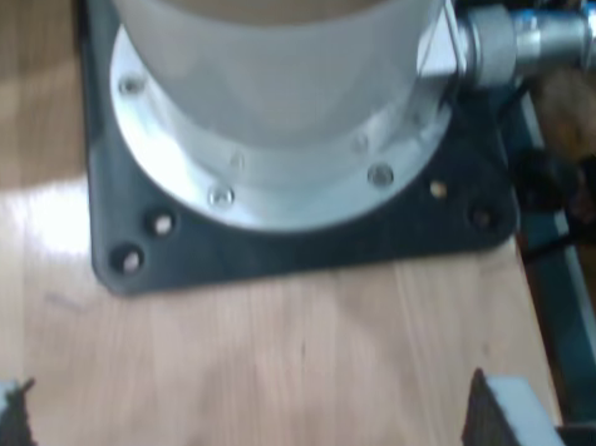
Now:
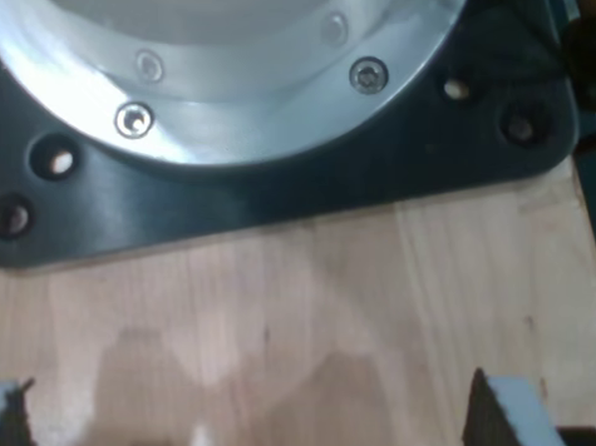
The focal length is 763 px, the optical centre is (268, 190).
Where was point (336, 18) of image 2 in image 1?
[361, 137]
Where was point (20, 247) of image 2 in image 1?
[133, 280]
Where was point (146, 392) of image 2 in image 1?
[216, 387]
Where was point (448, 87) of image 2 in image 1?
[432, 187]
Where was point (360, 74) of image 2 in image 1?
[375, 175]
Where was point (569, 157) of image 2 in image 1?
[512, 237]
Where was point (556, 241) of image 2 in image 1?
[504, 295]
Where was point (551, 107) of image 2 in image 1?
[501, 204]
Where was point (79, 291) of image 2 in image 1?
[171, 314]
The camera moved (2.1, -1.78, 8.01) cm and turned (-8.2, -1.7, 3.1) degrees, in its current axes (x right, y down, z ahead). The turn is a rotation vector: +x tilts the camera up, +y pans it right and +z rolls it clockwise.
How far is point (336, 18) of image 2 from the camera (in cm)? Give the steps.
Same point in image 1: (361, 137)
Lens distortion: small
With the camera's turn undone = (361, 137) rotated by (8.2, 1.7, -3.1) degrees = (380, 19)
Shift in x = 380 - 336 = 44 px
Pixels from centre = 380 - 268 = 112 px
Depth = (focal length * move right - pixels from centre * move ahead) / shift = (763 * 2.1 - 112 * 8.01) / 44 = (1602.3 - 897.12) / 44 = 705.18 / 44 = 16.0 cm
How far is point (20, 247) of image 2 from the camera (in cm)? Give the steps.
Same point in image 1: (133, 280)
Lens distortion: small
With the camera's turn undone = (133, 280) rotated by (8.2, 1.7, -3.1) degrees = (159, 177)
Shift in x = 159 - 20 = 139 px
Pixels from centre = 159 - 268 = -109 px
Depth = (focal length * move right - pixels from centre * move ahead) / shift = (763 * 2.1 - (-109) * 8.01) / 139 = (1602.3 - (-873.09)) / 139 = 2475.39 / 139 = 17.8 cm
